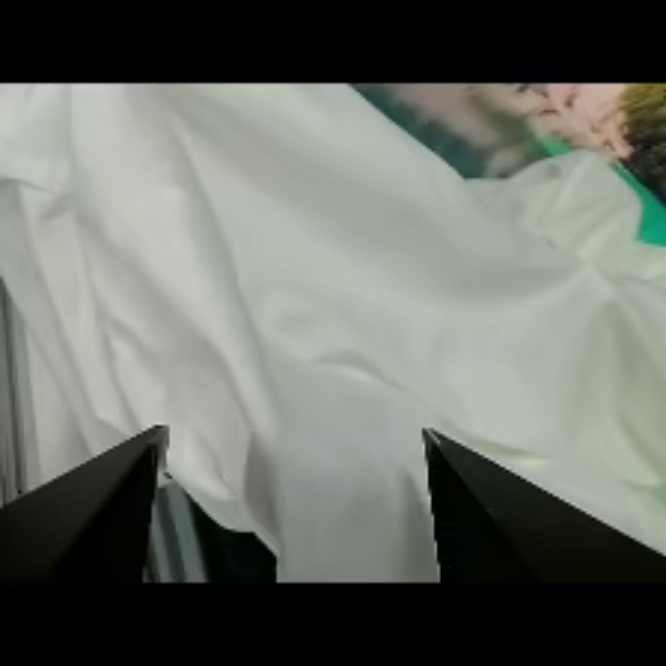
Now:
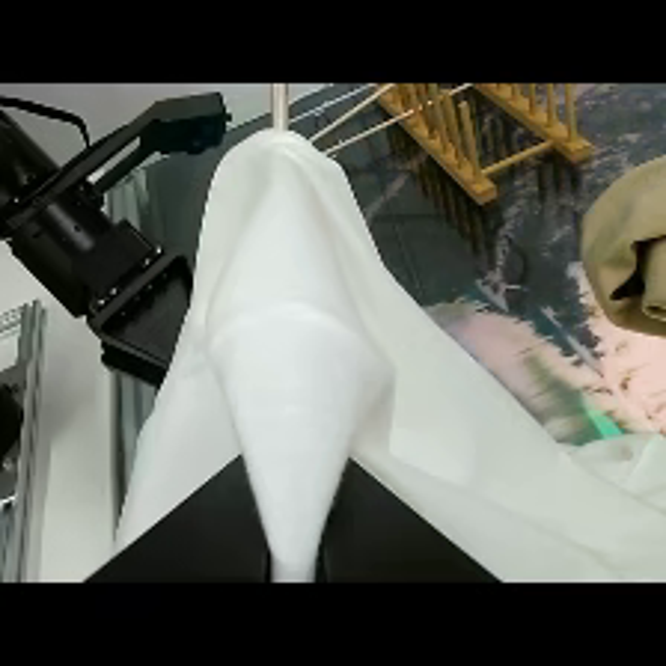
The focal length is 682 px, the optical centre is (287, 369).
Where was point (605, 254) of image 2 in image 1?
out of view
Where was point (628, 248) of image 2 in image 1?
out of view
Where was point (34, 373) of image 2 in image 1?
out of view
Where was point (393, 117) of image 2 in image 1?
out of view
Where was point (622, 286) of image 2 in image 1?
out of view
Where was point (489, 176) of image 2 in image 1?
out of view
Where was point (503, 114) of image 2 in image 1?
out of view
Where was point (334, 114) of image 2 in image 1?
out of view
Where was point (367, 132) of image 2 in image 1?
out of view
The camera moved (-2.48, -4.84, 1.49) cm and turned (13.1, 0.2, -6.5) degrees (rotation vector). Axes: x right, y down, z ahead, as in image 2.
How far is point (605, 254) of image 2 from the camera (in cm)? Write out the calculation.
Match in image 1: out of view, so can't triangulate
Depth ~ 49.6 cm
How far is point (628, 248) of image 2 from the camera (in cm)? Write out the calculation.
Match in image 1: out of view, so can't triangulate
Depth ~ 47.8 cm
